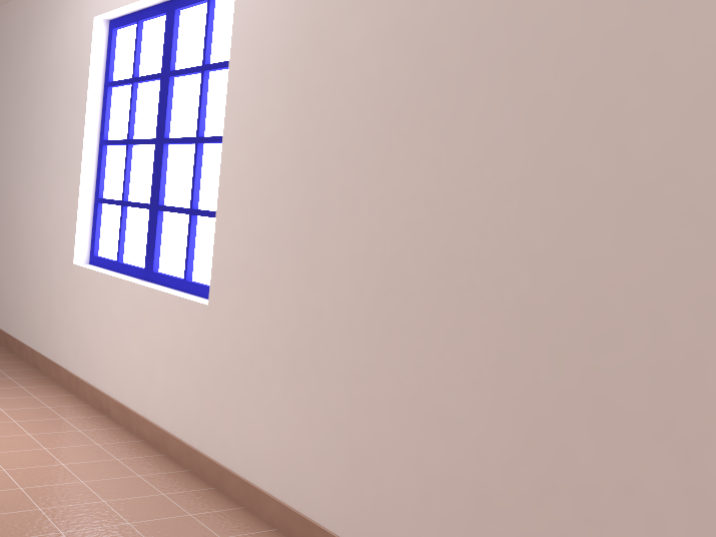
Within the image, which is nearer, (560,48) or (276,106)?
(560,48)

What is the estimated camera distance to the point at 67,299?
16.9ft

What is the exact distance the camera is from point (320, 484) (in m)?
3.04

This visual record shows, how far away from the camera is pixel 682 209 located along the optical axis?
197 centimetres

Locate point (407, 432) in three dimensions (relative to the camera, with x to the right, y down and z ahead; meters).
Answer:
(0.15, 0.49, 2.69)

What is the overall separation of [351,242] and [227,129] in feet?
3.35

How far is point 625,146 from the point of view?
6.87ft

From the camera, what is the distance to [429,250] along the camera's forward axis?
263cm

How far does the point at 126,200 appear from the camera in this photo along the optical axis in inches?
189

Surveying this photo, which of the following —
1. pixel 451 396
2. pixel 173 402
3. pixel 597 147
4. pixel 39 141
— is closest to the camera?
pixel 597 147

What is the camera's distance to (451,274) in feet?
8.39

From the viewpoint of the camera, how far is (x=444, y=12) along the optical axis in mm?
2612

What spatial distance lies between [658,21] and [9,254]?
5234 millimetres

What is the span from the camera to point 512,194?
93.5 inches

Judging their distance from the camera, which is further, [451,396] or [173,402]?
[173,402]

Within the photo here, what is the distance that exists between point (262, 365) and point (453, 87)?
1356 millimetres

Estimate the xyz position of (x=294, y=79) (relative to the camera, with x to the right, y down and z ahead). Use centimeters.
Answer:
(-23, -70, 326)

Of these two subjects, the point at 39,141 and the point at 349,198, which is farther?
the point at 39,141

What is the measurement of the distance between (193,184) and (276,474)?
1.50 metres

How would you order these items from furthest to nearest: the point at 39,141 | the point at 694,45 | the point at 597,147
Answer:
the point at 39,141 → the point at 597,147 → the point at 694,45

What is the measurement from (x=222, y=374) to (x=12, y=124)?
3.60m

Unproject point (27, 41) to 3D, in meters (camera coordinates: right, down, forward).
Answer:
(-2.31, -1.59, 6.08)

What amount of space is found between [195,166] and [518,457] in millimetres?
2331
